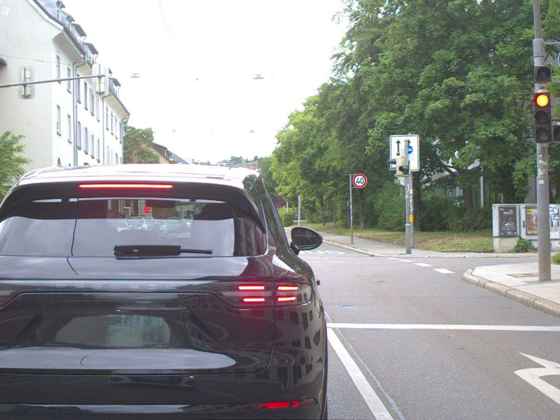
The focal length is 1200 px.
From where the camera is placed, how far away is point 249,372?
5310 mm

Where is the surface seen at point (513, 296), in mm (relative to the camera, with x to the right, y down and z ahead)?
(3595, 1319, 18551)

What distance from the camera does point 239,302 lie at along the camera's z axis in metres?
5.40

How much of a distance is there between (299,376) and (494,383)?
492 cm

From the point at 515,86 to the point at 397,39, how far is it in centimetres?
1133

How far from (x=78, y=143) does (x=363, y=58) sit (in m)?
27.8

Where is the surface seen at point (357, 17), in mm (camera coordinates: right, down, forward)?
(3489, -8582, 53798)

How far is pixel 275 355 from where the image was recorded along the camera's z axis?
17.6 feet

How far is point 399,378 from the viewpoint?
397 inches

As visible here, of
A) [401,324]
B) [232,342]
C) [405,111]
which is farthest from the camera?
[405,111]

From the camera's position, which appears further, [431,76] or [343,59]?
[343,59]

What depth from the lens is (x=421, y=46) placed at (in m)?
42.9

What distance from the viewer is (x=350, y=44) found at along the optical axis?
61136 mm

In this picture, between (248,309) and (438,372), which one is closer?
(248,309)

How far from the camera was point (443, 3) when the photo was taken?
42.8m

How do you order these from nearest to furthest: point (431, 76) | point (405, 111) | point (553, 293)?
point (553, 293), point (431, 76), point (405, 111)

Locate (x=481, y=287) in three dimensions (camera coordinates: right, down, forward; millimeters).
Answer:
(3398, 1297, 20330)

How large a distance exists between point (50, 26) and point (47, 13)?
0.75 metres

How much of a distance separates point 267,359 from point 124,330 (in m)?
0.65

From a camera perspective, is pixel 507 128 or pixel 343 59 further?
pixel 343 59

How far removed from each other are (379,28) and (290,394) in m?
49.1

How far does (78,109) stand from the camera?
244 ft

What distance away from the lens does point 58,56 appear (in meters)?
68.4
